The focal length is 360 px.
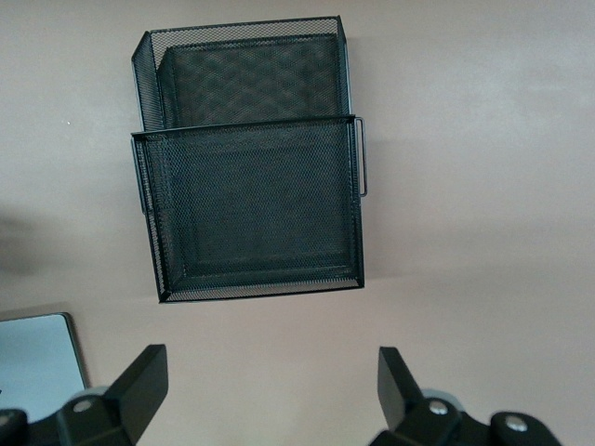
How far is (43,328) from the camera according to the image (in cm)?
58.7

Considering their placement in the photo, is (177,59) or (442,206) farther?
(442,206)

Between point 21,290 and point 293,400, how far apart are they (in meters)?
0.488

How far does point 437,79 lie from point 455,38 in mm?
62

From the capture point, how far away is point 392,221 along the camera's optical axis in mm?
571

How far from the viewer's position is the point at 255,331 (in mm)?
602

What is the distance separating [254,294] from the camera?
1.405 feet

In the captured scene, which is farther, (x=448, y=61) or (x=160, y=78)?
(x=448, y=61)

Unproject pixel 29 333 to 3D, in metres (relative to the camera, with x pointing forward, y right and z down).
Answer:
(0.588, -0.447, 0.180)

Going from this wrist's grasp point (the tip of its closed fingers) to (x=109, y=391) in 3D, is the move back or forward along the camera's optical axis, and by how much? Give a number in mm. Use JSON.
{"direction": "back", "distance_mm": 48}

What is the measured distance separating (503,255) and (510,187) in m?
0.112

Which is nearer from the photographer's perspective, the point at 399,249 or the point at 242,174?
the point at 242,174

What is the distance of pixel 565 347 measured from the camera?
0.610 metres

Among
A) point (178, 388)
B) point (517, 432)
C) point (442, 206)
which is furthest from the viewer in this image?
point (178, 388)

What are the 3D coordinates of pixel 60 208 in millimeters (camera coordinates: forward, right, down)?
(561, -376, -25)

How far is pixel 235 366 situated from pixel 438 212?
42.3cm

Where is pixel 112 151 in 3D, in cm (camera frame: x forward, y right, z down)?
(54.7, -28.7, -11.1)

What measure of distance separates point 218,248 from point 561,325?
1.928 feet

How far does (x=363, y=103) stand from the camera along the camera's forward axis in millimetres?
540

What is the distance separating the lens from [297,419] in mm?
633

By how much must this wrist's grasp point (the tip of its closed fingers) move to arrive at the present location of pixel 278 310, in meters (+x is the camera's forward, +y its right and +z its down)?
(0.432, -0.024, 0.083)

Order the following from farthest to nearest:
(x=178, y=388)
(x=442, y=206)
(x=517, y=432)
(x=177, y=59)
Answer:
(x=178, y=388), (x=442, y=206), (x=177, y=59), (x=517, y=432)

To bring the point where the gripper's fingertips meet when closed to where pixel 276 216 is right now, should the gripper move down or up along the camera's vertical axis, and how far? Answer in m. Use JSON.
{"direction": "up", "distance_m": 0.072}

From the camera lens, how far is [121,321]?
0.596m

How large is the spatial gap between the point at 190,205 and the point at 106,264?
0.176 m

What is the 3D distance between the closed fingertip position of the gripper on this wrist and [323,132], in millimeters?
317

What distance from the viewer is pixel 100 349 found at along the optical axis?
604 mm
